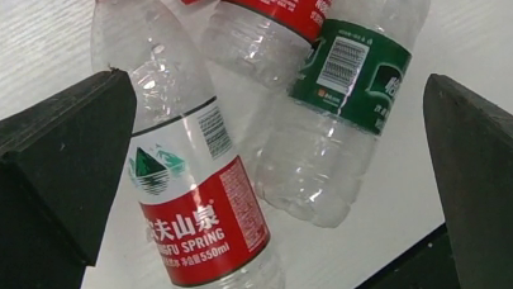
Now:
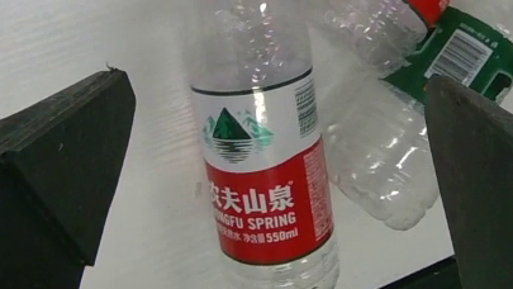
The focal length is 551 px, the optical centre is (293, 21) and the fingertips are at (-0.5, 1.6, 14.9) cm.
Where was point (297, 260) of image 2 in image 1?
[235, 272]
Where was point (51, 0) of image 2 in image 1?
out of view
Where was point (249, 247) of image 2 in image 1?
[189, 269]
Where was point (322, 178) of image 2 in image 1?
[245, 193]
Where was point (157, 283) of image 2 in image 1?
out of view
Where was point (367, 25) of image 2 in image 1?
[253, 50]
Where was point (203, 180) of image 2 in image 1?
[144, 222]
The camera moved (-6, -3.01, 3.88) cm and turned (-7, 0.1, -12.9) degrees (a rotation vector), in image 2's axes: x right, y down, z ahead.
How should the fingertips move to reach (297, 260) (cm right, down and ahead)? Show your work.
Same point in image 1: (235, 272)
Lens distortion: small
Corrected for the turn = (235, 272) rotated by (7, -0.1, 12.9) degrees = (192, 177)
Shift in x = 192 - 297 = -105 px
Pixels from centre = 192 - 293 = -101 px
Depth = (focal length × move right - pixels from centre × move ahead) / shift = (551 × (-6) - (-101) × 3.88) / (-105) = (-3306 - (-391.88)) / (-105) = -2914.12 / (-105) = 27.8 cm
Right of the camera = (x - centre x) × depth / focal length = (297 - 293) × 27.8 / 551 = 0.2 cm
Down from the camera = (y - centre y) × depth / focal length = (260 - 21) × 27.8 / 551 = 12.1 cm
From the fingertips = (right, down, depth) - fingertips = (0.2, 12.1, 27.8) - (-0.5, 1.6, 14.9) = (0.7, 10.5, 12.9) cm
Would the fingertips close on that exact spot? no
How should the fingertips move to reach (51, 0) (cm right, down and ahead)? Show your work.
Same point in image 1: out of view, so can't triangulate
Estimated depth ≈ 29.0 cm
Right of the camera = (x - centre x) × depth / focal length = (51 - 293) × 29.0 / 551 = -12.7 cm
Down from the camera = (y - centre y) × depth / focal length = (0 - 21) × 29.0 / 551 = -1.1 cm
From the fingertips = (right, down, depth) - fingertips = (-12.7, -1.1, 29.0) - (-0.5, 1.6, 14.9) = (-12.2, -2.7, 14.1) cm
Would the fingertips close on that exact spot? no
